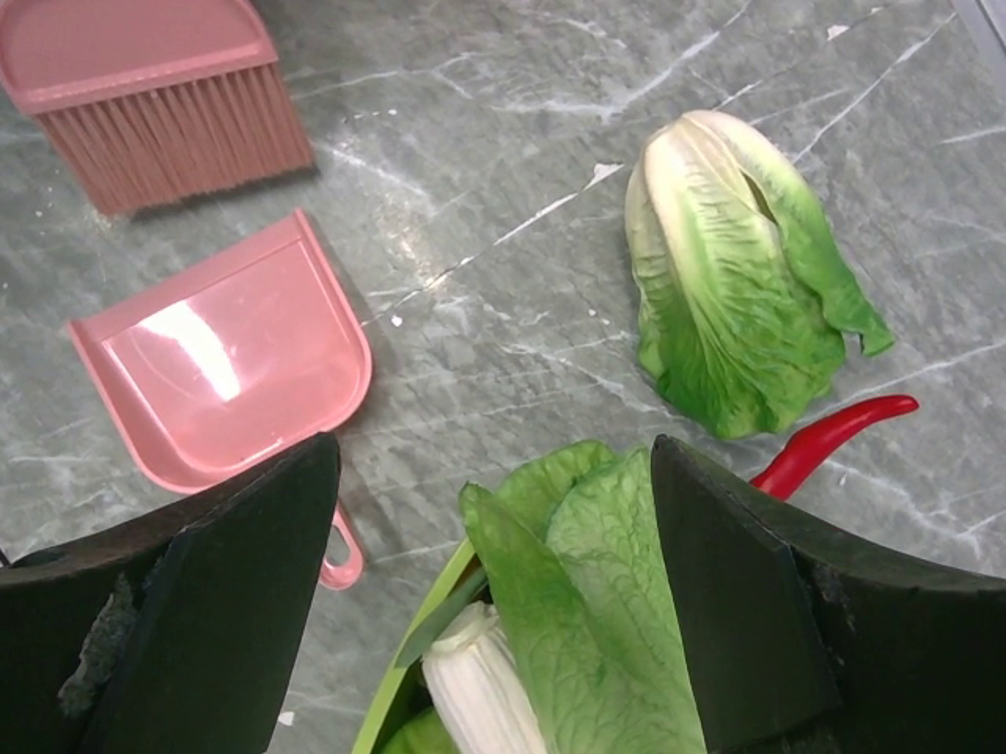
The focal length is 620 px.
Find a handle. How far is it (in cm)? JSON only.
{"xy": [337, 577], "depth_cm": 32.9}
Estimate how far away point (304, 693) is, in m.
0.364
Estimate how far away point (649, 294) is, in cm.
36.6
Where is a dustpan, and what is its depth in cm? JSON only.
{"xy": [236, 360], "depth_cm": 36.1}
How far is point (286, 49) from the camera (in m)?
0.368
